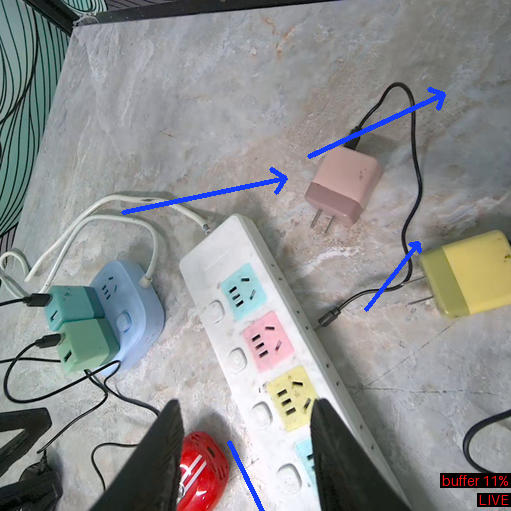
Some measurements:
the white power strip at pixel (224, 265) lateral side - Left
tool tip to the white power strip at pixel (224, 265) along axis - 6.1 inches
